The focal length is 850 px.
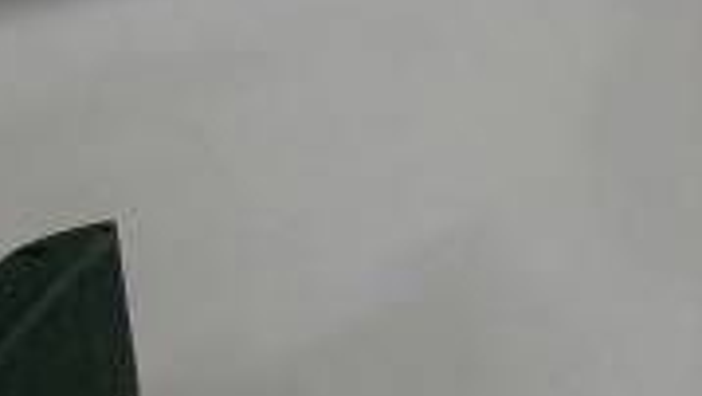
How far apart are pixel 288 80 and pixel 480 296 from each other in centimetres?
6.3

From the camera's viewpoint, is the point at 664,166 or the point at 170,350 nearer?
the point at 170,350

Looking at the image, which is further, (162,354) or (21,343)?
(162,354)

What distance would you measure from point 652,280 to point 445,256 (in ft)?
0.16

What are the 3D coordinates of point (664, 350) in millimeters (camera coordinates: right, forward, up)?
(66, 173, -32)

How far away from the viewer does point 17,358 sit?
0.08 meters

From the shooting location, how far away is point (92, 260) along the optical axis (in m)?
0.09

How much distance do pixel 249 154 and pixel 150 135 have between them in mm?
20

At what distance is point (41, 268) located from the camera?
0.09 meters

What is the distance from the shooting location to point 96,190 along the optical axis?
16.2cm

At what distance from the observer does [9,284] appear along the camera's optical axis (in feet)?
0.28

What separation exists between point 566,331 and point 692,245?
4.4cm

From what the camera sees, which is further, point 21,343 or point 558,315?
point 558,315

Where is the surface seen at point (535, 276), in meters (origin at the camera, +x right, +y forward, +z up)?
(0.039, 0.176, -0.017)

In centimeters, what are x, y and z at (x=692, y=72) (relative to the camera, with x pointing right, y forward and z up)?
(9.1, 22.9, 3.3)

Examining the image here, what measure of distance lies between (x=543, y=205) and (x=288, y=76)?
0.06 metres

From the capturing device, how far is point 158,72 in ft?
0.60

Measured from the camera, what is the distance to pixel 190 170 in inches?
6.69

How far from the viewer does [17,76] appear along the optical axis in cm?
17.3

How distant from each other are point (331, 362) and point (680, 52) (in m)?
0.14

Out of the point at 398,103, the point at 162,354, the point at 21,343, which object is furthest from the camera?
the point at 398,103

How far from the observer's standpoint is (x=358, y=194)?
0.18 meters

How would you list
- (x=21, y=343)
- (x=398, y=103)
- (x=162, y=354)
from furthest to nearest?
1. (x=398, y=103)
2. (x=162, y=354)
3. (x=21, y=343)
